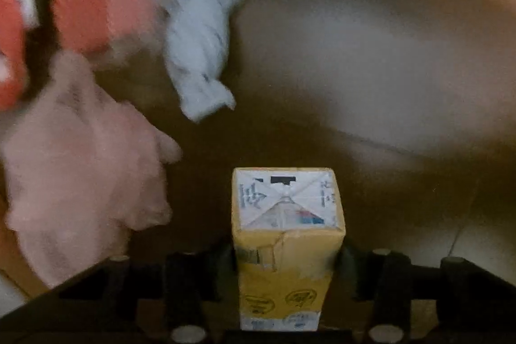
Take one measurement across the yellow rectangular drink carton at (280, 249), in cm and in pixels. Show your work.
Actual size ~ 3.7 cm
Edge pixels: (233, 249), (340, 249)
Size in pixels = 340 - 233 = 107 px
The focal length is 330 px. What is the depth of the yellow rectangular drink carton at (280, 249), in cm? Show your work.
Distance from the camera = focal length * actual size / size in pixels = 330 * 3.7 / 107 = 11.4 cm
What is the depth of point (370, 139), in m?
0.219
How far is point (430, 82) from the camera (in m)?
0.212
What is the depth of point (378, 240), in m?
0.231
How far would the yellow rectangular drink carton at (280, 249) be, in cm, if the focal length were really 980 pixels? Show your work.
Distance from the camera = focal length * actual size / size in pixels = 980 * 3.7 / 107 = 33.9 cm
